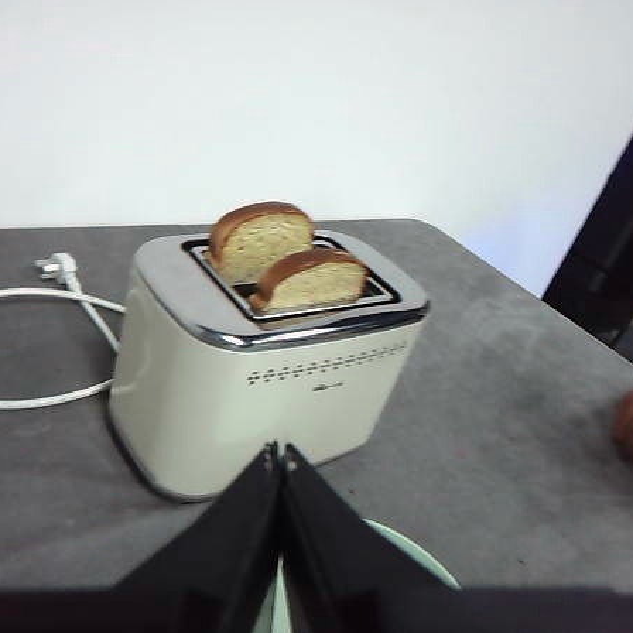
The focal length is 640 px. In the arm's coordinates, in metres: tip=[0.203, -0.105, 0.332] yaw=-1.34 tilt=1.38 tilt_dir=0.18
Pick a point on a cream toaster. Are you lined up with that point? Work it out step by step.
Cream toaster: at (219, 377)
Spot straight below the gripper: below the image
Offset right in the image ~ 0.002 m
Offset up in the image ~ 0.271 m
Image right, in the arm's axes = (cos(yaw), sin(yaw)) = (cos(-1.34), sin(-1.34)) = (0.229, -0.973)
Image up, in the arm's axes = (-sin(yaw), cos(yaw)) = (0.973, 0.229)
Move = offset right * image right + offset up * image up = 0.002 * (0.229, -0.973) + 0.271 * (0.973, 0.229) = (0.264, 0.060) m
New position = tip + move = (0.203, -0.105) + (0.264, 0.060) = (0.467, -0.045) m
Length of the move = sqrt(0.264**2 + 0.060**2) = 0.271 m
Lined up (within 0.02 m)? 0.271 >= 0.02, so no
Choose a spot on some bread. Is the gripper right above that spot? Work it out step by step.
Bread: at (257, 235)
Spot straight below the gripper: below the image
Offset right in the image ~ 0.012 m
Offset up in the image ~ 0.392 m
Image right, in the arm's axes = (cos(yaw), sin(yaw)) = (cos(-1.34), sin(-1.34)) = (0.229, -0.973)
Image up, in the arm's axes = (-sin(yaw), cos(yaw)) = (0.973, 0.229)
Move = offset right * image right + offset up * image up = 0.012 * (0.229, -0.973) + 0.392 * (0.973, 0.229) = (0.384, 0.078) m
New position = tip + move = (0.203, -0.105) + (0.384, 0.078) = (0.587, -0.027) m
Length of the move = sqrt(0.384**2 + 0.078**2) = 0.392 m
Lined up (within 0.02 m)? 0.392 >= 0.02, so no
